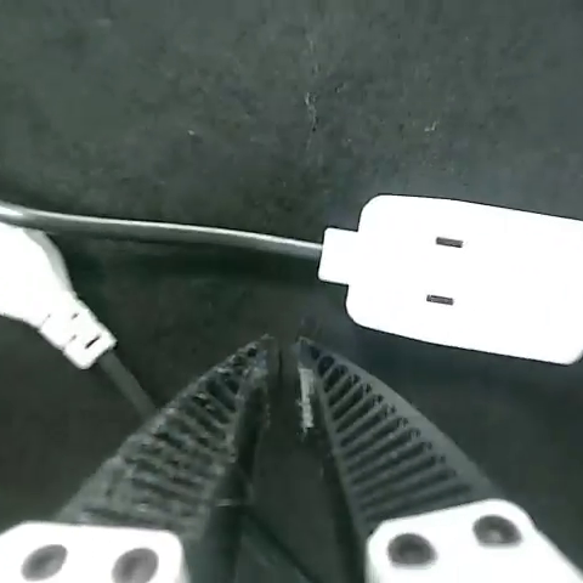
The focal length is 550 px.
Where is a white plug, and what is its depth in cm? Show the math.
Location: (9, 267)
Edge pixels: (17, 319), (57, 252)
Size in the image = sqrt((57 - 17)^2 + (319 - 252)^2) = 78 px
True size: about 1.8 cm
Depth = focal length * true size / size in the image = 550 * 1.8 / 78 = 12.7 cm
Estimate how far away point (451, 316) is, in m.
0.11
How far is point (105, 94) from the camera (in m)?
0.14
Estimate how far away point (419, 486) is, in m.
0.09
